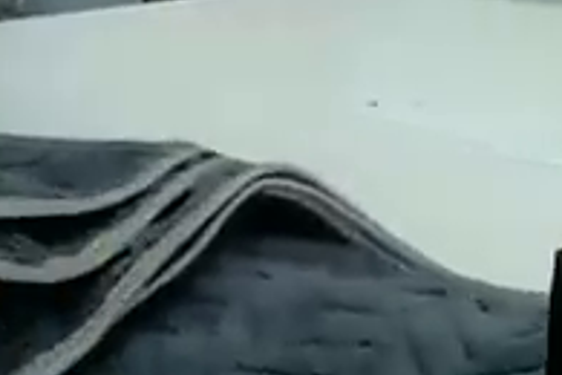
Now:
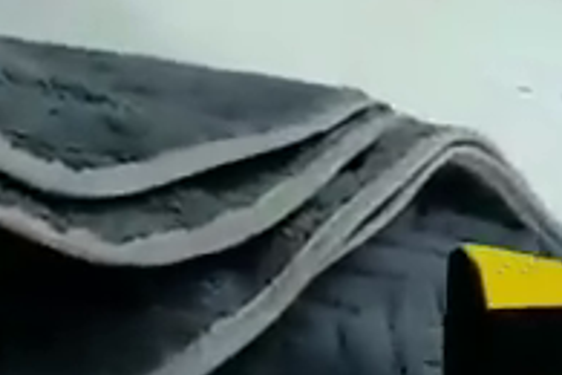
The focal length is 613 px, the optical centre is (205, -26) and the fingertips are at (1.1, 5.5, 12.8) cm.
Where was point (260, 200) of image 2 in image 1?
[83, 251]
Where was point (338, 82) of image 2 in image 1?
[168, 137]
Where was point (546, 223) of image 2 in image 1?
[370, 234]
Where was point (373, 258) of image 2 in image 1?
[192, 287]
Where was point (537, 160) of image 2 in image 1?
[374, 172]
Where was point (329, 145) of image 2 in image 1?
[147, 198]
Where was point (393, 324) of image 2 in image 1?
[210, 342]
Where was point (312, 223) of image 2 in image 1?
[122, 268]
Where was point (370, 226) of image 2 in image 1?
[177, 262]
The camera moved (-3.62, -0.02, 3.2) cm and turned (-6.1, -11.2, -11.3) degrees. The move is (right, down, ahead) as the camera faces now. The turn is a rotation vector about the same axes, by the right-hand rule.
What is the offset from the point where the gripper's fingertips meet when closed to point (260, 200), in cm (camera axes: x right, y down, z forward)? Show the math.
In image 1: (83, 251)
Lens distortion: too large to triangulate
Estimated depth ≈ 14.2 cm
Right of the camera ≈ 1.3 cm
Down from the camera ≈ 5.5 cm
Offset = (right, down, depth) - fingertips = (1.3, 5.5, 14.2) - (1.1, 5.5, 12.8) = (0.2, 0.0, 1.4) cm
Between the fingers? maybe
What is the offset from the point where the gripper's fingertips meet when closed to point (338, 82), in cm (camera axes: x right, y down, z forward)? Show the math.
In image 1: (168, 137)
Lens distortion: too large to triangulate
Estimated depth ≈ 36.7 cm
Right of the camera ≈ 8.2 cm
Down from the camera ≈ 6.6 cm
Offset = (right, down, depth) - fingertips = (8.2, 6.6, 36.7) - (1.1, 5.5, 12.8) = (7.1, 1.1, 23.9) cm
Between the fingers? no
